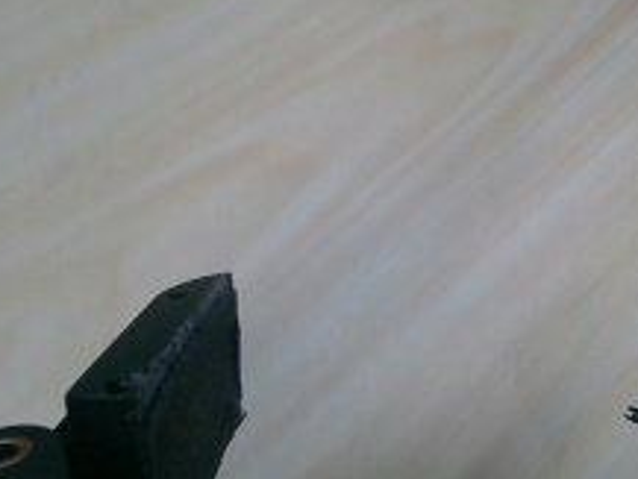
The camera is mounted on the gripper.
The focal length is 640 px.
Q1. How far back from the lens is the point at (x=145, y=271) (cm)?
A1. The camera sees the point at (x=145, y=271) at a depth of 16cm.

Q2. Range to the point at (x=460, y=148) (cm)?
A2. The point at (x=460, y=148) sits 18cm from the camera.

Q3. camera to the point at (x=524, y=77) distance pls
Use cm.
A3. From where the picture was taken, the point at (x=524, y=77) is about 19cm away.

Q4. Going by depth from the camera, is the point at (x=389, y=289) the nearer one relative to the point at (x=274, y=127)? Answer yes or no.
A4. Yes

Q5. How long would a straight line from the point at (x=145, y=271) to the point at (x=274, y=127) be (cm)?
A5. The distance of the point at (x=145, y=271) from the point at (x=274, y=127) is about 6cm.

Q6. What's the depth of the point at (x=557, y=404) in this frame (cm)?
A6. The point at (x=557, y=404) has a depth from the camera of 14cm.

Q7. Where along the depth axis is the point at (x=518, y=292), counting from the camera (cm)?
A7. The z-distance from the camera to the point at (x=518, y=292) is 15cm.

